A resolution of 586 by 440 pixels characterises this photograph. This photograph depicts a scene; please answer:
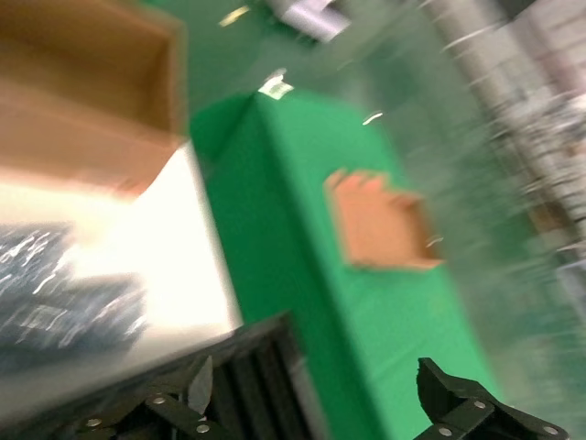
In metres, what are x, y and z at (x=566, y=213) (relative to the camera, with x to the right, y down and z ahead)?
(4.588, -0.156, 5.998)

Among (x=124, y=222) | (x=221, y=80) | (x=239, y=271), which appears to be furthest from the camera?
(x=221, y=80)

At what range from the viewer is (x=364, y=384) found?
0.81 m

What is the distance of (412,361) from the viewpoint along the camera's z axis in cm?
93.7

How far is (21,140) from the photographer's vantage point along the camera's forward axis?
0.43 m

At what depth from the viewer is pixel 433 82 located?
569.8 centimetres

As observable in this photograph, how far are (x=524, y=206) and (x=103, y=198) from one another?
23.988ft

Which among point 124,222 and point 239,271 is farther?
point 239,271

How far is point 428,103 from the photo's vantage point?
5.05 metres

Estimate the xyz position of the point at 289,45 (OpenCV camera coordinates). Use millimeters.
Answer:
(-42, -1440, 2906)

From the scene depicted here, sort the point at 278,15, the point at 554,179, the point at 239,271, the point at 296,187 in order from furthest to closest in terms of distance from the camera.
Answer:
the point at 554,179, the point at 278,15, the point at 239,271, the point at 296,187

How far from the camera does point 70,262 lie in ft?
1.59

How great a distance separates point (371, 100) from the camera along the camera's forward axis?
3.63 metres

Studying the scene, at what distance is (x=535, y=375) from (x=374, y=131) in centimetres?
356.9

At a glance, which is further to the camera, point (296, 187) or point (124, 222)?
point (296, 187)

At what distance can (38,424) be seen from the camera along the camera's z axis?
11.43 inches

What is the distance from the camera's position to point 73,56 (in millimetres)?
560

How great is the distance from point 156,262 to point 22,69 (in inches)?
14.03

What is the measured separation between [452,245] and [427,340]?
2.75 meters

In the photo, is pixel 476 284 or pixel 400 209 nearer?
pixel 400 209

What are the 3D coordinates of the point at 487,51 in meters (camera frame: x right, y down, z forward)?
(4.081, -3.613, 7.522)

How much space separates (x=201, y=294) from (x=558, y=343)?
213.47 inches

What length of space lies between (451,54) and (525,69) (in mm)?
1526
